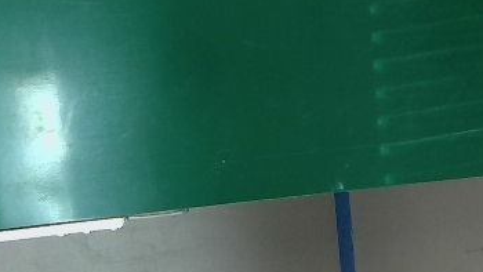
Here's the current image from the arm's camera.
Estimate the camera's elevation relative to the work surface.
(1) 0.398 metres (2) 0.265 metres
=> (1) 0.398 metres
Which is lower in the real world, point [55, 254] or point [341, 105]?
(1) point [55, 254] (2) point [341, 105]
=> (1) point [55, 254]
